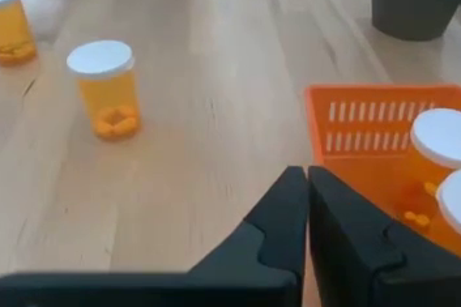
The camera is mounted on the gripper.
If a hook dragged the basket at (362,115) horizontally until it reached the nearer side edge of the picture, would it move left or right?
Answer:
right
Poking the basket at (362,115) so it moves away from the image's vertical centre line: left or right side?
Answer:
left
